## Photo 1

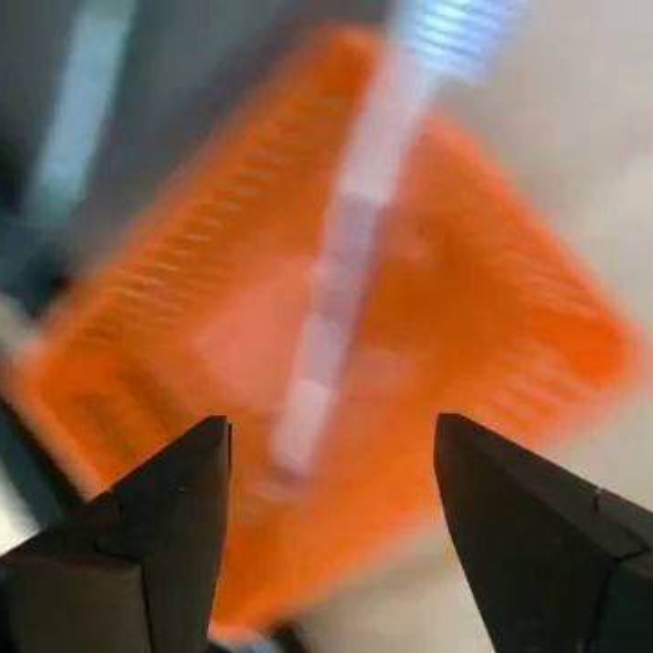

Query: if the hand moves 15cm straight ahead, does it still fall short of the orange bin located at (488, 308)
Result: Nope
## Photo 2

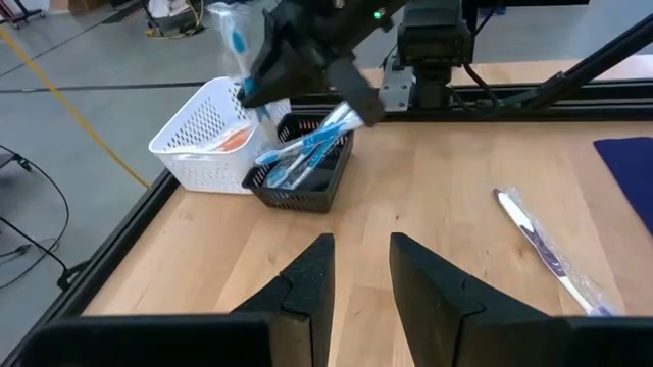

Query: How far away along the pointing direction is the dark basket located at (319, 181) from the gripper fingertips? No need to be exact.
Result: ~33cm
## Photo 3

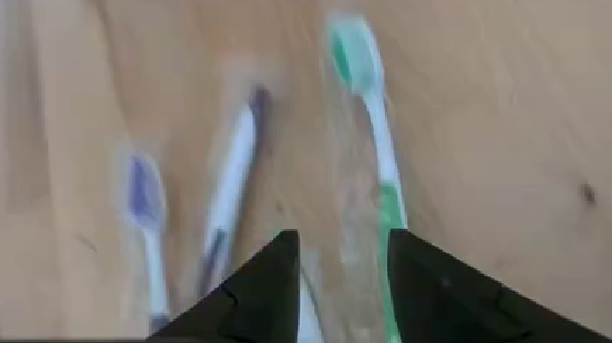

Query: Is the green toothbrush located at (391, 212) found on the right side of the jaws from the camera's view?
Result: Yep
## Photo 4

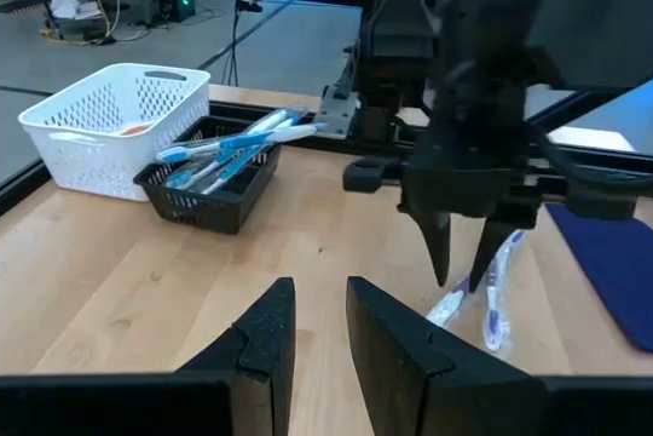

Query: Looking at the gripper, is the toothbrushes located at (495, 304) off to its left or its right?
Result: Right
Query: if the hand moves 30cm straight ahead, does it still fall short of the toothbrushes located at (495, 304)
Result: Nope
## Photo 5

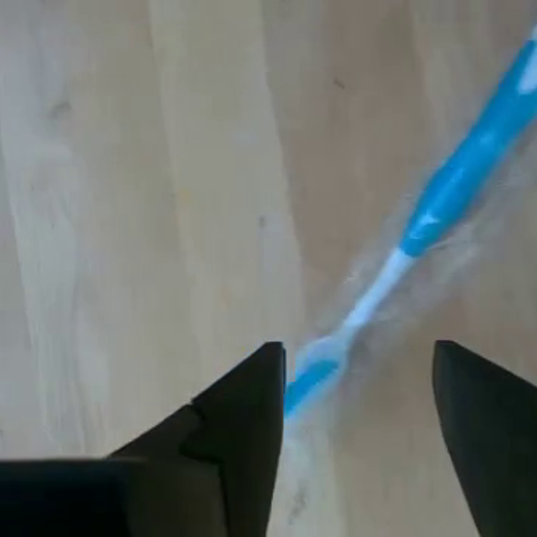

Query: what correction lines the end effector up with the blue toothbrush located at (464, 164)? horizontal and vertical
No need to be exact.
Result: 3cm right; 4cm up
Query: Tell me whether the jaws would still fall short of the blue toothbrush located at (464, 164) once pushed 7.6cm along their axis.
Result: Nope
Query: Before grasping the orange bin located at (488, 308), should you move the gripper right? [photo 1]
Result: Yep
